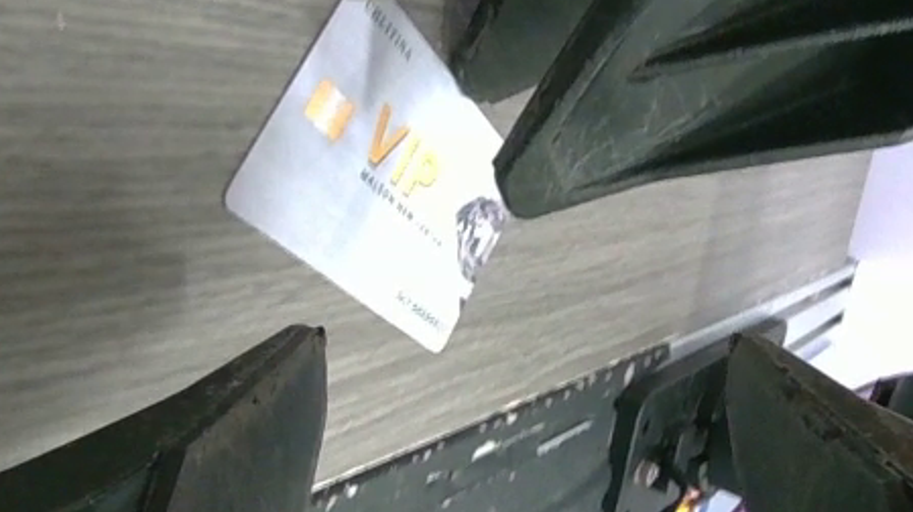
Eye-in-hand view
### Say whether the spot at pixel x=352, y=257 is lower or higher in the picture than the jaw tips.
higher

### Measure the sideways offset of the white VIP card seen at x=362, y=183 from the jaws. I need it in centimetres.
left: 3.4

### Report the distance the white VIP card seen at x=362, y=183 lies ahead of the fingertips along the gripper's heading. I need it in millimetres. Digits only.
46

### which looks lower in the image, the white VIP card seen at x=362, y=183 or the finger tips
the finger tips

